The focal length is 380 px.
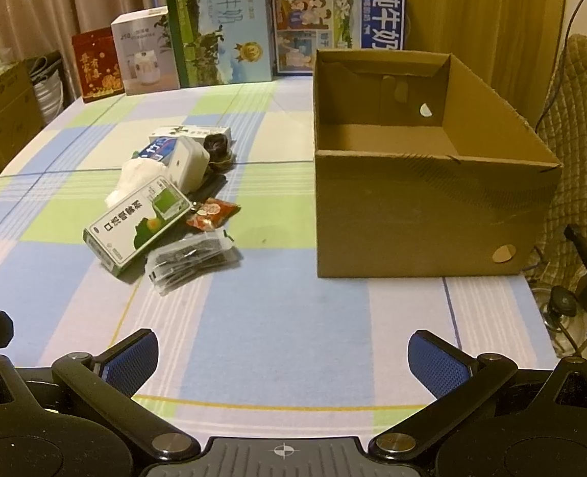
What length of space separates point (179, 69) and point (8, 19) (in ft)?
5.33

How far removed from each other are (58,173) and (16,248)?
0.610ft

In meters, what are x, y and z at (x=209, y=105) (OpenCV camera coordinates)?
(-0.160, -0.255, 0.690)

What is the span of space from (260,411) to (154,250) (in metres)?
0.20

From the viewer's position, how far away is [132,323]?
321 millimetres

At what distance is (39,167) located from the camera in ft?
1.86

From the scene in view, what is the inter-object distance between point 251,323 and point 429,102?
0.45 metres

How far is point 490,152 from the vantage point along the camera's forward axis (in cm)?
41.0

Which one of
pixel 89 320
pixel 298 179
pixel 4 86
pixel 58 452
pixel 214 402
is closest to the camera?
pixel 58 452

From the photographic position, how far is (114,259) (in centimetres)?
34.4

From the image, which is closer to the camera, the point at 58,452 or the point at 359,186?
the point at 58,452

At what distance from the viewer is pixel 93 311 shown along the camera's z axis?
332 mm

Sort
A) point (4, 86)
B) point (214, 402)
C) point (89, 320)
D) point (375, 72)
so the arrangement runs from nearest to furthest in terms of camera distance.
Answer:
1. point (214, 402)
2. point (89, 320)
3. point (375, 72)
4. point (4, 86)

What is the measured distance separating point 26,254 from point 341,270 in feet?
1.26

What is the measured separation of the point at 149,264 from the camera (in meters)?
0.35

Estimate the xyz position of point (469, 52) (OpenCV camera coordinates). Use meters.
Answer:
(0.443, -0.464, 0.804)

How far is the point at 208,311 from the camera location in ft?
1.09

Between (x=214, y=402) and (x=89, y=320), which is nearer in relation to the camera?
(x=214, y=402)

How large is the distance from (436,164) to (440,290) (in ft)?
0.42

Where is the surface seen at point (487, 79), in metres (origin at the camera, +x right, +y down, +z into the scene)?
(0.511, -0.415, 0.848)

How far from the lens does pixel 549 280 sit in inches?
29.80

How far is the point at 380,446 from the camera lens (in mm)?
56

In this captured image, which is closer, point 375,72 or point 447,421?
point 447,421
